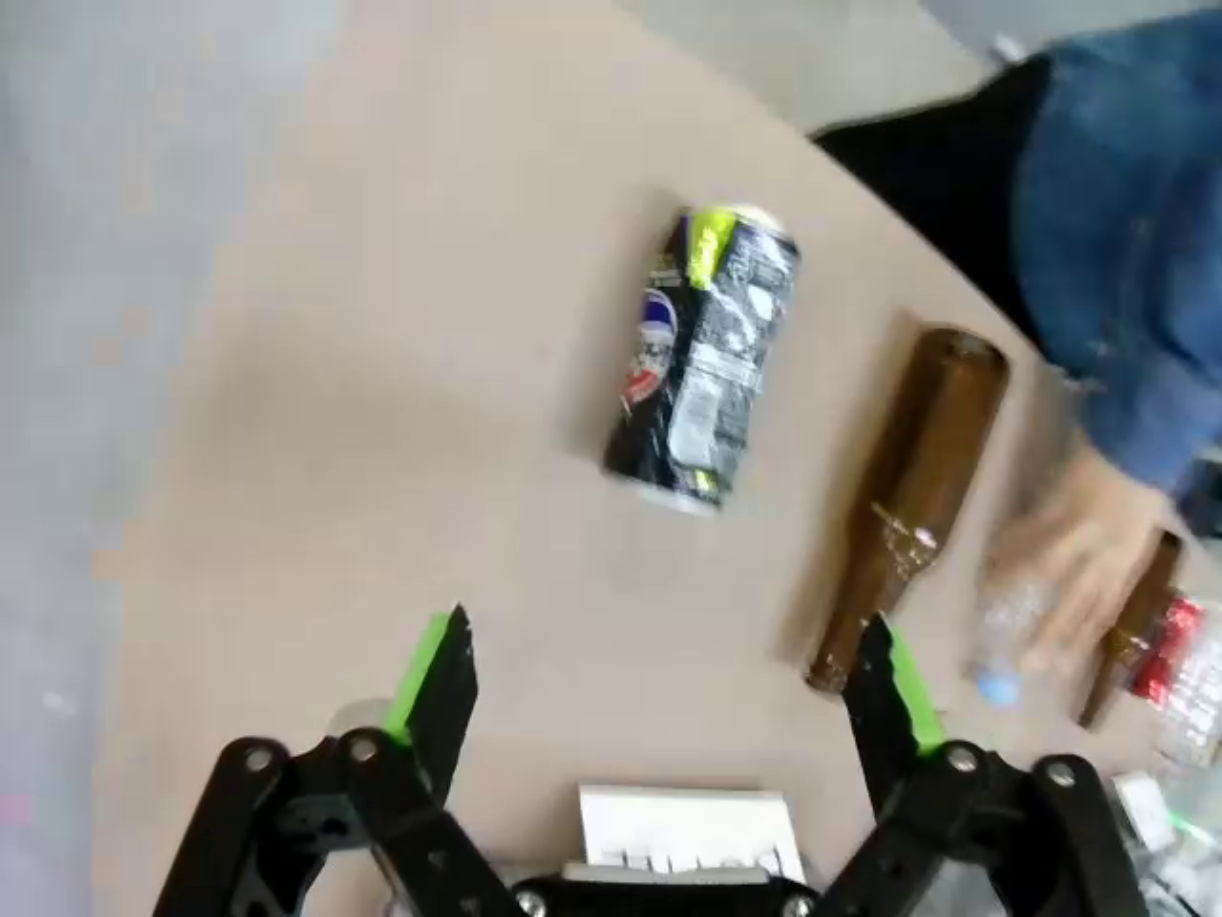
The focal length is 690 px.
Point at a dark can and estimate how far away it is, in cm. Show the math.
Location: (690, 434)
Edges: (638, 334), (760, 370)
Apparent size = √((760 − 638)² + (370 − 334)²) = 127 px
Physical size ≈ 5.4 cm
Distance = focal length × physical size ÷ apparent size = 690 × 5.4 ÷ 127 = 29.3 cm
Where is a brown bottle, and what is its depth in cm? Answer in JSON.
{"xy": [927, 453], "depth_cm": 33.7}
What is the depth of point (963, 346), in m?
0.34
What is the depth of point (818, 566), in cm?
36.4
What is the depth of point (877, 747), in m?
0.11
